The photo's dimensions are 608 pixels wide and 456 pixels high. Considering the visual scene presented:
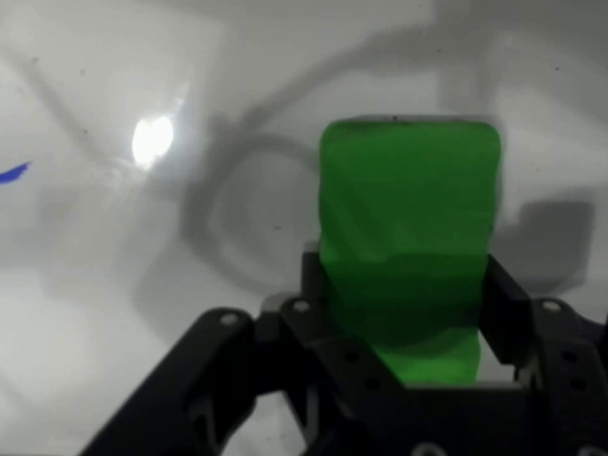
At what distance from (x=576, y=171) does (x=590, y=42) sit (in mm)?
42

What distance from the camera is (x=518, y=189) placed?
0.162m

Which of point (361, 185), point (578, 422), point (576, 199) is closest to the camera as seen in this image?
point (578, 422)

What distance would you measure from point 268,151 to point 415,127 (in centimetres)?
5.3

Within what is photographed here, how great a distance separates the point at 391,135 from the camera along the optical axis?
5.44 inches

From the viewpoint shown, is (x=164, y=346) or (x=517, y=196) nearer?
(x=517, y=196)

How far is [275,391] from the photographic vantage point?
121 millimetres

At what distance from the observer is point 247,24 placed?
15.7 centimetres

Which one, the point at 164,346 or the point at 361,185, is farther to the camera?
the point at 164,346

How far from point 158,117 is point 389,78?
82mm

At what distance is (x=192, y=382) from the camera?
9.4 cm

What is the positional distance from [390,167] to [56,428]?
17.3 centimetres

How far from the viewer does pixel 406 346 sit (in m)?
0.156

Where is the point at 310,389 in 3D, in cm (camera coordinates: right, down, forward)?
(0.1, 3.6, 10.3)

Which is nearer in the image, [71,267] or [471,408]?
[471,408]

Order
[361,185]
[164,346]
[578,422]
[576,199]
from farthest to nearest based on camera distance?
1. [164,346]
2. [576,199]
3. [361,185]
4. [578,422]

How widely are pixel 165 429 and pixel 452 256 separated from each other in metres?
0.099

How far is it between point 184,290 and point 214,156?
53 mm

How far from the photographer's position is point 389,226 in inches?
5.66

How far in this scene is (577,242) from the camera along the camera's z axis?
0.539 ft

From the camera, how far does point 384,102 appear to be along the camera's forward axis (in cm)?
15.9

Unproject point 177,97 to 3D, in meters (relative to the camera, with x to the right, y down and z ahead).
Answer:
(-0.044, -0.046, 0.163)

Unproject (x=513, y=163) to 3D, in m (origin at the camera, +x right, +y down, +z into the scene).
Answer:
(0.073, -0.023, 0.160)
